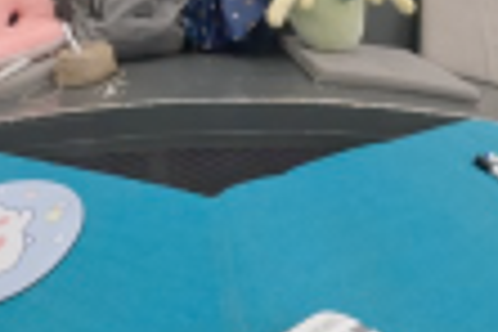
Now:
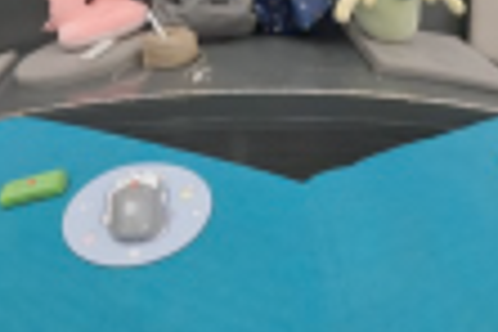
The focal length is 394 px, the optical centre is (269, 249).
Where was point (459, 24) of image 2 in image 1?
[410, 31]
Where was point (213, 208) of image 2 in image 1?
[83, 229]
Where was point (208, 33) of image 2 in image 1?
[130, 50]
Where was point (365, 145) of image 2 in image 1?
[304, 163]
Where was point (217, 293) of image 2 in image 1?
out of view
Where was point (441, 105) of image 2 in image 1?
[393, 111]
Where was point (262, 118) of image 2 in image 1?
[179, 134]
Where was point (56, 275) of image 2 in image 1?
out of view
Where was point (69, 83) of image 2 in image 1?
out of view
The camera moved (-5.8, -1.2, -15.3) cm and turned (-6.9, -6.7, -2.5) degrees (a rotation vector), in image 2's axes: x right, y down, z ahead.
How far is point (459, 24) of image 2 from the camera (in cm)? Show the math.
Match in image 1: (410, 31)
Lens distortion: too large to triangulate
Estimated depth ≈ 115.8 cm
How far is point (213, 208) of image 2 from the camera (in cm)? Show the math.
Match in image 1: (83, 229)
Lens distortion: too large to triangulate
Estimated depth ≈ 49.5 cm
